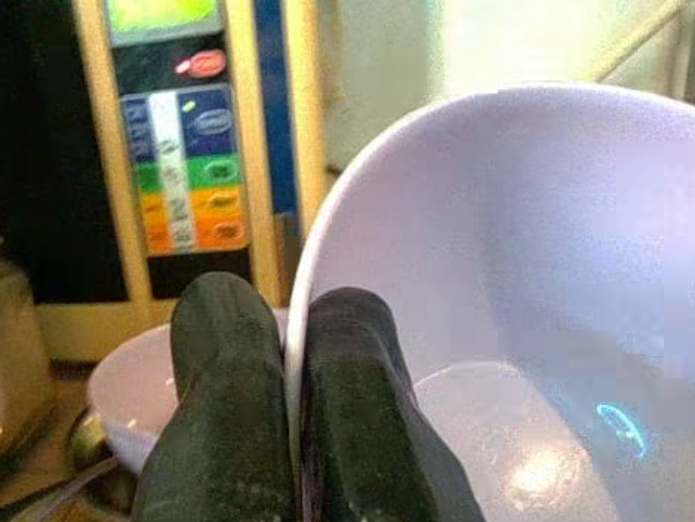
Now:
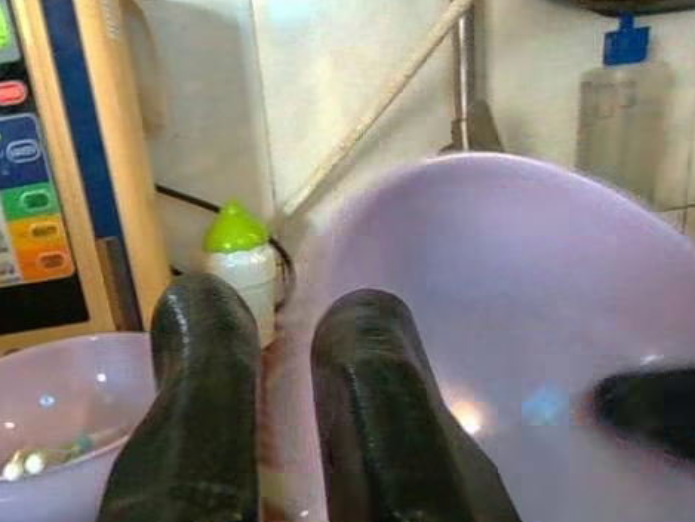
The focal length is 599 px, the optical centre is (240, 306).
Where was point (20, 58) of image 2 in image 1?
[221, 30]
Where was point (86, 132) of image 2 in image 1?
[276, 106]
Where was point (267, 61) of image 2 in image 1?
[453, 37]
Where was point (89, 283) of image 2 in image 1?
[261, 257]
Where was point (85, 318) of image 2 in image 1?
hidden
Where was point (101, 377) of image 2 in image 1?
hidden
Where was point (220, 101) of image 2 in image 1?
[396, 78]
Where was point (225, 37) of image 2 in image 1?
[411, 10]
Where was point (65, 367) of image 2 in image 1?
hidden
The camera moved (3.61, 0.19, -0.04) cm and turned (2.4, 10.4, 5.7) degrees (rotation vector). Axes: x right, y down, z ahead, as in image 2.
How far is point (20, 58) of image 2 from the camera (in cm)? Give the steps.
Match in image 1: (221, 30)
Lens distortion: small
Corrected for the turn = (221, 30) rotated by (-2.4, -10.4, -5.7) degrees = (85, 62)
Disparity in x = 85 - 20 = 65 px
Pixels from centre = 85 - 240 = -155 px
Depth = (focal length * move right - pixels from centre * move ahead) / disparity = (599 * 3.61 - (-155) * (-0.04)) / 65 = (2162.39 - 6.2) / 65 = 2156.19 / 65 = 33.2 cm
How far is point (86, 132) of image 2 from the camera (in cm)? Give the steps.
Match in image 1: (276, 106)
Lens distortion: small
Corrected for the turn = (276, 106) rotated by (-2.4, -10.4, -5.7) degrees = (148, 135)
Disparity in x = 148 - 86 = 62 px
Pixels from centre = 148 - 240 = -92 px
Depth = (focal length * move right - pixels from centre * move ahead) / disparity = (599 * 3.61 - (-92) * (-0.04)) / 62 = (2162.39 - 3.68) / 62 = 2158.71 / 62 = 34.8 cm
